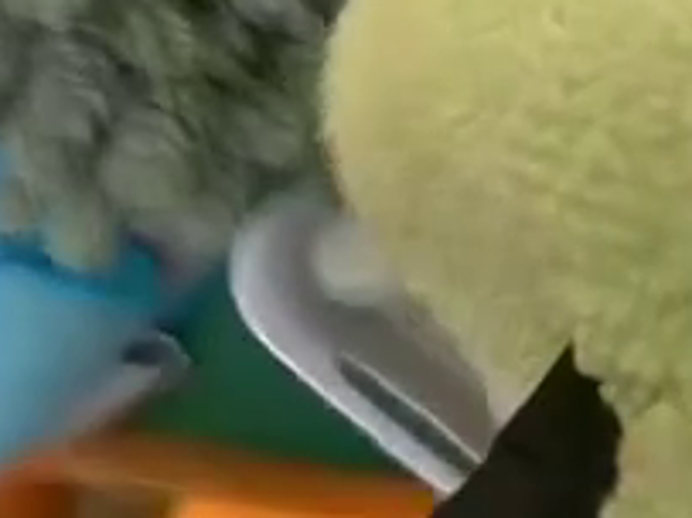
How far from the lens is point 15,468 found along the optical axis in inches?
13.49

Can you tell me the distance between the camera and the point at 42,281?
0.35 meters

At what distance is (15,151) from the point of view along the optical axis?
0.959ft

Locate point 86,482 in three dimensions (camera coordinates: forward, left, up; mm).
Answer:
(342, 72, -64)

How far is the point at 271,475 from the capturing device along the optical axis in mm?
361

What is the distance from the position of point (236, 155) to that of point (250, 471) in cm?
11.9

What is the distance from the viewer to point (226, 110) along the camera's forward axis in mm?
276

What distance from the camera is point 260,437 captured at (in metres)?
0.39

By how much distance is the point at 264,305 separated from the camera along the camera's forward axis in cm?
31.4

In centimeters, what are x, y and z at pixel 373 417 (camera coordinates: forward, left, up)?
(31.3, -0.9, -4.4)

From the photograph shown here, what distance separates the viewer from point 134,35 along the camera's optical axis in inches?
10.13

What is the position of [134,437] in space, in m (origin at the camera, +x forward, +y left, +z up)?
(0.378, 0.066, -0.057)

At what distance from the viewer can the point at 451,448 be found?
30.7cm

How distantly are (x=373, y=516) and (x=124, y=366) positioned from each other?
0.10 meters
